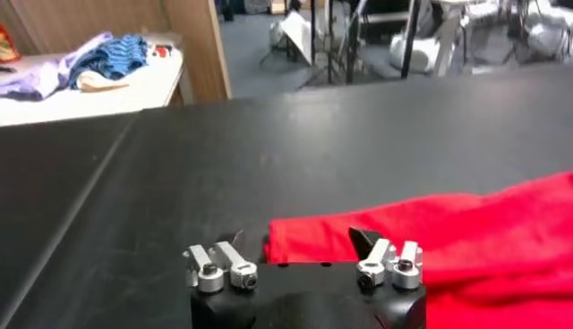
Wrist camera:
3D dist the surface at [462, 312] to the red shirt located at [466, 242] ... 7.6 centimetres
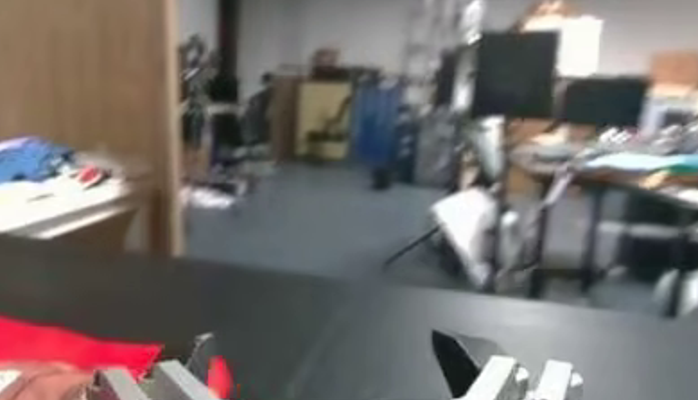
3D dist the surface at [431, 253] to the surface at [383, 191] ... 150.9 centimetres
